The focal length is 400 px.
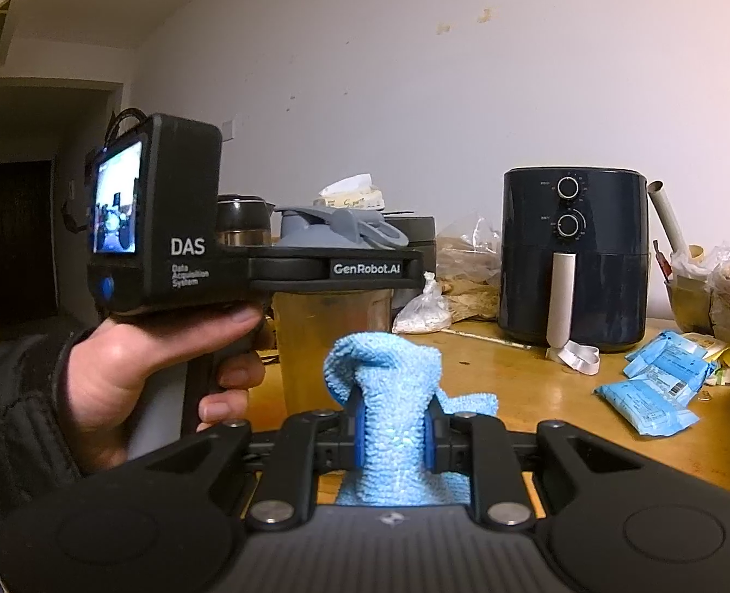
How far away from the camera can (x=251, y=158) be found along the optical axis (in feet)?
5.204

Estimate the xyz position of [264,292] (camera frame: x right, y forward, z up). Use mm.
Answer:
(-43, 171, 2)

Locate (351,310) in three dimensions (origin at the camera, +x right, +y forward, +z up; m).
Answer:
(-0.009, 0.254, -0.009)

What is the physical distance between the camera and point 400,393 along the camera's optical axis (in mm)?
116

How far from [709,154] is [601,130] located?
29.5cm

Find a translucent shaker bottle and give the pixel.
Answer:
(333, 333)

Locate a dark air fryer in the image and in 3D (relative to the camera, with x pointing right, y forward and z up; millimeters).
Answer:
(581, 259), at (314, 530, 54)

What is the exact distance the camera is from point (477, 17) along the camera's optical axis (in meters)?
0.951

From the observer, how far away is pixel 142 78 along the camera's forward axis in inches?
86.33

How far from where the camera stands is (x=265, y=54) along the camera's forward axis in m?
1.462

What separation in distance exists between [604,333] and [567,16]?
2.890 ft

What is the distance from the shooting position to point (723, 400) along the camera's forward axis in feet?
1.092

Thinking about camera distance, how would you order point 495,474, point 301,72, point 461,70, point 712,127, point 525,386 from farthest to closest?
point 301,72
point 461,70
point 712,127
point 525,386
point 495,474

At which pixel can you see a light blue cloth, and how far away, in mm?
(387,382), 118 mm

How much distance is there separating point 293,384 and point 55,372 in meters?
0.169

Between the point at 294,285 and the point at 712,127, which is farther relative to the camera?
the point at 712,127

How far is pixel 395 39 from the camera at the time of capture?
1.120 meters

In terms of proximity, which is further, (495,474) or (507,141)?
(507,141)

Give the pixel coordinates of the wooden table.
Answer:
[550, 393]

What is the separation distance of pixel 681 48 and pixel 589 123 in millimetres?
363

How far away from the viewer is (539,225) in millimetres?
569
